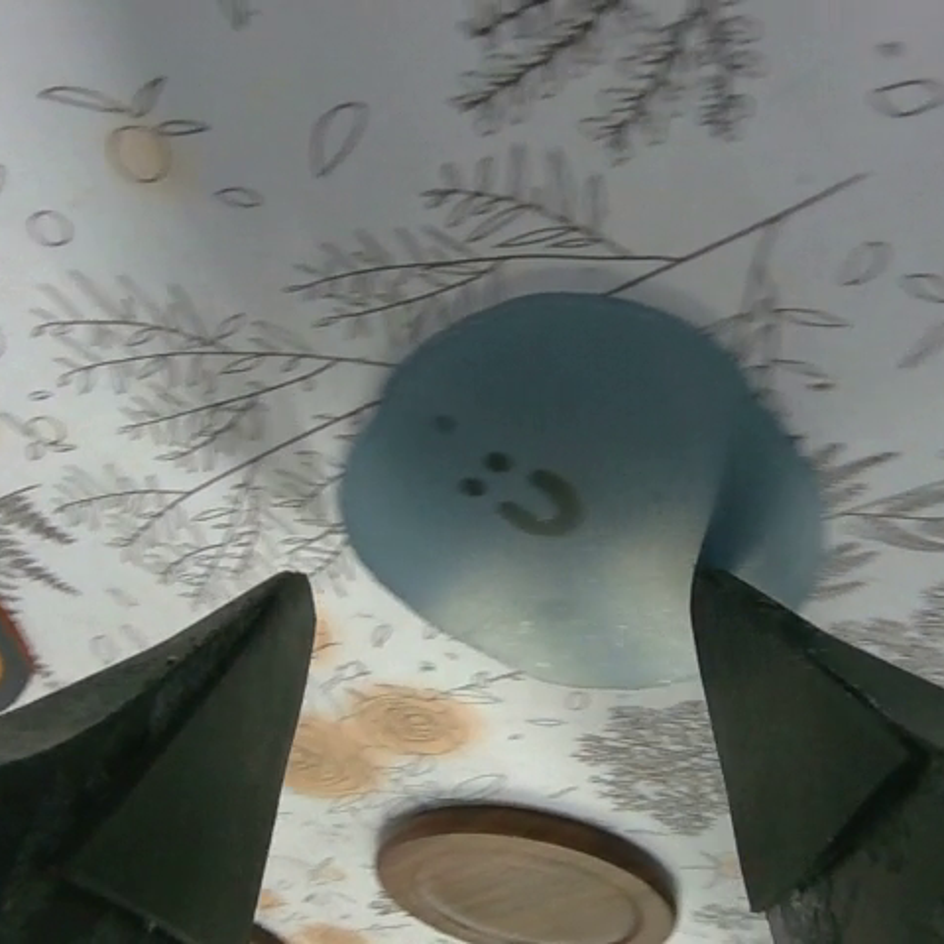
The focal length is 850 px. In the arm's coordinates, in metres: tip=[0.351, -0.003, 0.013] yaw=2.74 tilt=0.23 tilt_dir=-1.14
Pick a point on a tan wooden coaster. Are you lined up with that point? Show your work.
Tan wooden coaster: at (500, 874)
Going straight down, the gripper lands at: (510, 546)
Offset right in the picture ≈ -0.003 m
Offset up in the picture ≈ -0.131 m
Picture right, in the arm's axes = (cos(yaw), sin(yaw)) = (cos(2.74), sin(2.74)) = (-0.920, 0.391)
Picture up, in the arm's axes = (-sin(yaw), cos(yaw)) = (-0.391, -0.920)
Move = offset right × picture right + offset up × picture up = -0.003 × (-0.920, 0.391) + (-0.131) × (-0.391, -0.920) = (0.054, 0.119) m
Target = tip + move = (0.351, -0.003) + (0.054, 0.119) = (0.405, 0.116) m
Distance to move = √(0.054² + 0.119²) = 0.131 m
Lined up (within 0.02 m)? 0.131 ≥ 0.02, so no
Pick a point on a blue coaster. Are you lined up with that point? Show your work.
Blue coaster: at (575, 467)
Going straight down, the gripper lands at: (510, 546)
Offset right in the picture ≈ 0.011 m
Offset up in the picture ≈ 0.021 m
Picture right, in the arm's axes = (cos(yaw), sin(yaw)) = (cos(2.74), sin(2.74)) = (-0.920, 0.391)
Picture up, in the arm's axes = (-sin(yaw), cos(yaw)) = (-0.391, -0.920)
Move = offset right × picture right + offset up × picture up = 0.011 × (-0.920, 0.391) + 0.021 × (-0.391, -0.920) = (-0.018, -0.015) m
Target = tip + move = (0.351, -0.003) + (-0.018, -0.015) = (0.333, -0.018) m
Distance to move = √((-0.018)² + (-0.015)²) = 0.023 m
Lined up (within 0.02 m)? 0.023 ≥ 0.02, so no
